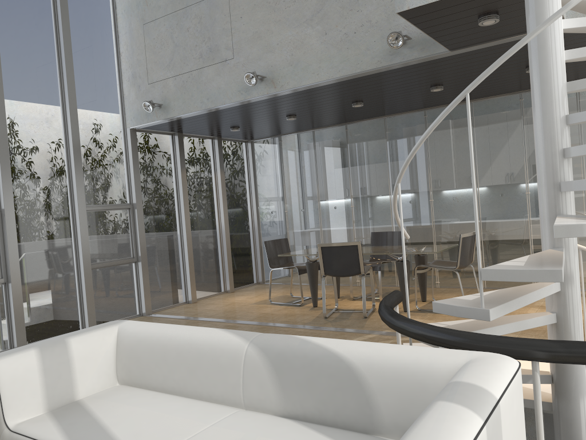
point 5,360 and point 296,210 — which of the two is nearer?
point 5,360

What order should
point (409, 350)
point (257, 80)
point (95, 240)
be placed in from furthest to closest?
1. point (95, 240)
2. point (257, 80)
3. point (409, 350)

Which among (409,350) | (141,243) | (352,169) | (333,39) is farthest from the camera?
(352,169)

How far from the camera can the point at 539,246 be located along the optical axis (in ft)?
22.4

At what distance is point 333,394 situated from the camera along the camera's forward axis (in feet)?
7.49

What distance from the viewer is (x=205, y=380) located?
8.94 ft

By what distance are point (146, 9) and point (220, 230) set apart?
3.66m

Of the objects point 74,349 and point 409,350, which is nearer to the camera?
point 409,350

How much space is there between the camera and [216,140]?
344 inches

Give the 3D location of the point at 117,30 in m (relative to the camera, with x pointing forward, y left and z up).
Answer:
(7.21, 2.50, 2.69)

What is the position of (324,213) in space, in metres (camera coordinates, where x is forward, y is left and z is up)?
(8.72, -0.55, 0.11)

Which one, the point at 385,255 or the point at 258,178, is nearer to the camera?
the point at 385,255

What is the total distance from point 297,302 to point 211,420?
16.3 ft

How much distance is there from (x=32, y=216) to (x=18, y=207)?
0.19m

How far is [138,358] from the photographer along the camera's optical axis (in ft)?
9.97

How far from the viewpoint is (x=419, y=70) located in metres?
5.30

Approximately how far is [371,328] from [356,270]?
0.80m

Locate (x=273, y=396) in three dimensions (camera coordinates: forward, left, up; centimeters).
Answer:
(247, 10, -86)

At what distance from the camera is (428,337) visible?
262 centimetres

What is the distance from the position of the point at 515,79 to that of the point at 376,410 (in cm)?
520

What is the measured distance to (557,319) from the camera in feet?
10.2

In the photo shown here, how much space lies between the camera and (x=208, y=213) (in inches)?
339

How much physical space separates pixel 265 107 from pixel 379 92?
1465 mm
